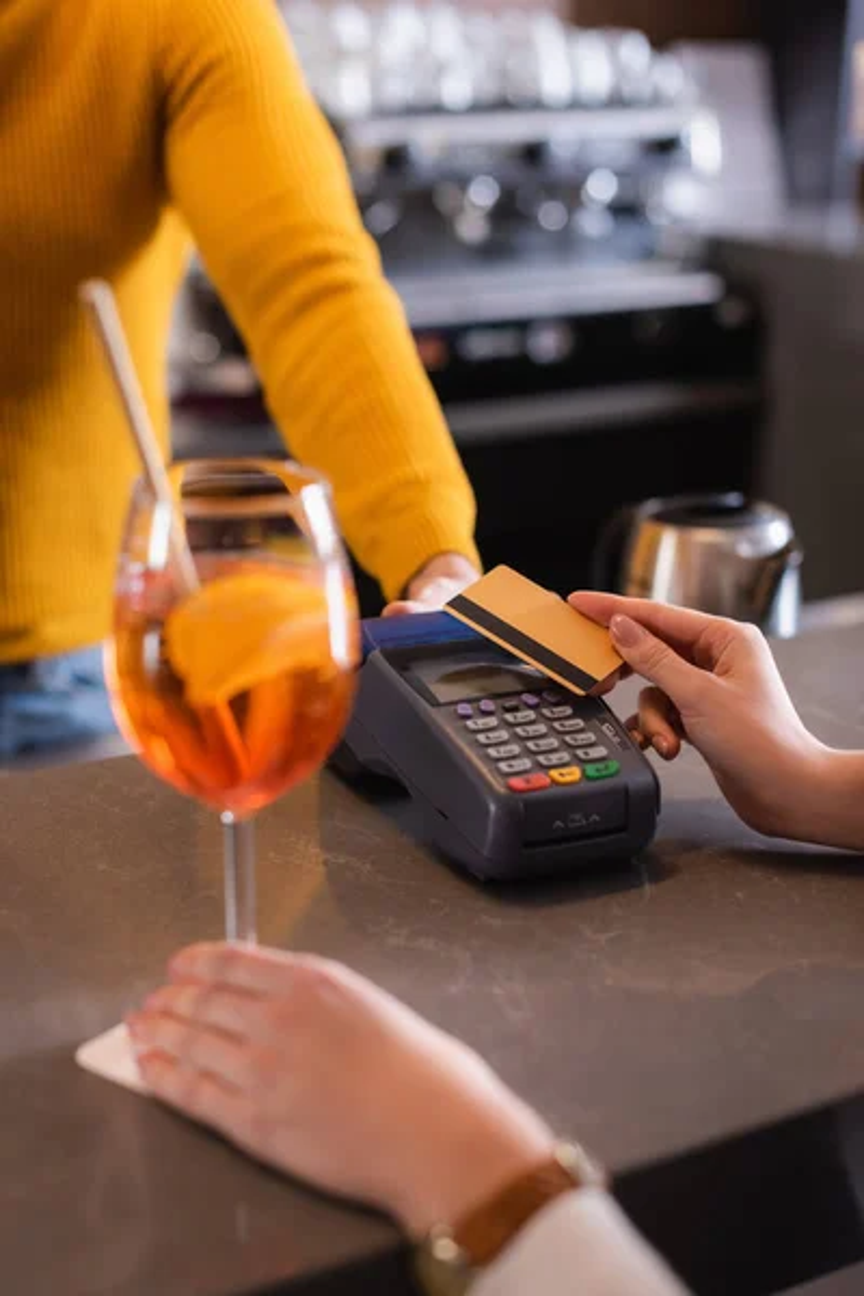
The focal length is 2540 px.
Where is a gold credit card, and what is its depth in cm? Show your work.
Pixel: (538, 629)
Edges: (467, 588), (614, 672)
Apparent span = √((614 - 467)² + (672 - 588)²) = 169 px
Physical span ≈ 7.9 cm
Depth = focal length × physical span / apparent span = 2540 × 7.9 / 169 = 118.7 cm
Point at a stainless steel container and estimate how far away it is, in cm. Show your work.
Pixel: (709, 558)
Edges: (605, 536), (800, 577)
Apparent span = √((800 - 605)² + (577 - 536)²) = 199 px
Physical span ≈ 12.8 cm
Depth = focal length × physical span / apparent span = 2540 × 12.8 / 199 = 163.4 cm
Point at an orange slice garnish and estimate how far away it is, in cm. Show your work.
Pixel: (245, 633)
Edges: (169, 659), (327, 608)
Apparent span = √((327 - 169)² + (659 - 608)²) = 166 px
Physical span ≈ 6.0 cm
Depth = focal length × physical span / apparent span = 2540 × 6.0 / 166 = 91.8 cm
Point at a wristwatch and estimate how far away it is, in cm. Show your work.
Pixel: (500, 1221)
Edges: (420, 1281), (586, 1154)
Apparent span = √((586 - 420)² + (1281 - 1154)²) = 209 px
Physical span ≈ 7.1 cm
Depth = focal length × physical span / apparent span = 2540 × 7.1 / 209 = 86.3 cm
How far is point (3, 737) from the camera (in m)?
1.718
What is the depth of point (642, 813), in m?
1.110
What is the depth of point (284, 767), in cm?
93.9
